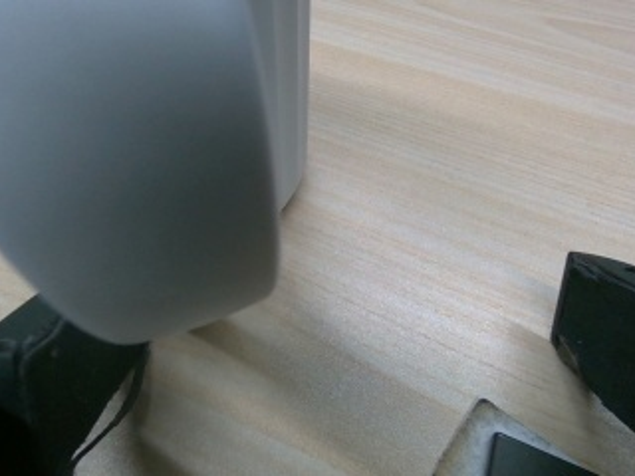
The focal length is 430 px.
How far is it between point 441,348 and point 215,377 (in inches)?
2.02

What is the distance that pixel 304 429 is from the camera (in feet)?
0.29

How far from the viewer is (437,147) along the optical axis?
0.458 ft

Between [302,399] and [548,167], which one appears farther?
[548,167]

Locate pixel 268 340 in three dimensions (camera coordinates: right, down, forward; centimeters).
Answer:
(-1.1, 2.4, 10.0)

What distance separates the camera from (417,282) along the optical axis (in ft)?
0.36

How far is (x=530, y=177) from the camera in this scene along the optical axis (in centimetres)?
13.2

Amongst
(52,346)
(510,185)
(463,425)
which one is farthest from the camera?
(510,185)

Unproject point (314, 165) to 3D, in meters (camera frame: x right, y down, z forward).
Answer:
(-0.001, -0.022, 0.134)

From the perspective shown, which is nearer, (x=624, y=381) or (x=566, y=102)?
(x=624, y=381)

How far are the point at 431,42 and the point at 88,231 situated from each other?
0.577 ft

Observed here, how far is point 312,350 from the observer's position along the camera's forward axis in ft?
0.32

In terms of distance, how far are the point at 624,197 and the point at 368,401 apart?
99mm

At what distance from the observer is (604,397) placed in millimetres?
75

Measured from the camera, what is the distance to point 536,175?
5.22 inches

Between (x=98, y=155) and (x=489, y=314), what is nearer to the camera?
(x=98, y=155)

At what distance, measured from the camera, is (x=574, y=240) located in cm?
11.8

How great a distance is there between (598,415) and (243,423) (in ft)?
0.24

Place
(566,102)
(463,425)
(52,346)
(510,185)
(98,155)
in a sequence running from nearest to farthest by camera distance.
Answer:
(98,155)
(52,346)
(463,425)
(510,185)
(566,102)

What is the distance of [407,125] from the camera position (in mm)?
146

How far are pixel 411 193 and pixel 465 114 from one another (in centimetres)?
4.5

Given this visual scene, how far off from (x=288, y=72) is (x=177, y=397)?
0.07 m

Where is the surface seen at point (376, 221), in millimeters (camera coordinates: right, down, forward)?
(16, -5, 121)
